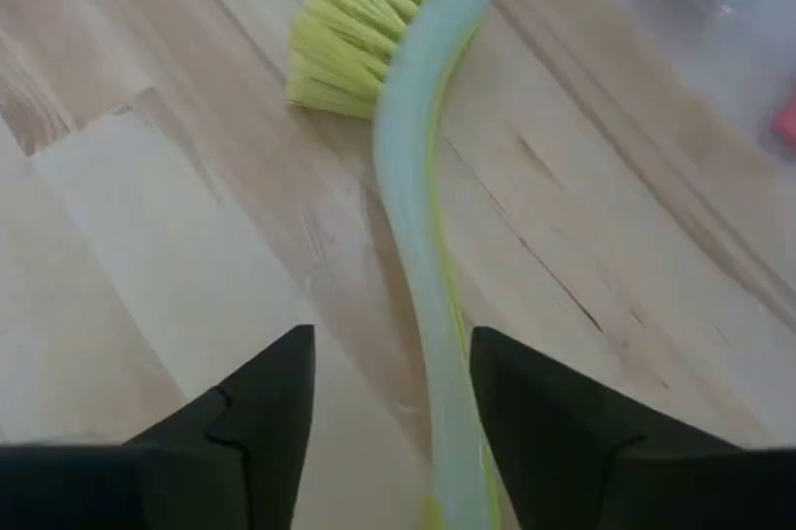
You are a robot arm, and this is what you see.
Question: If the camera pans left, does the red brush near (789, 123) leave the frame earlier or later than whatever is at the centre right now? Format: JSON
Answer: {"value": "earlier"}

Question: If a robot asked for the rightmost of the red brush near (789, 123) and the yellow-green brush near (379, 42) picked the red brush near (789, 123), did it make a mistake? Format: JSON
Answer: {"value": "no"}

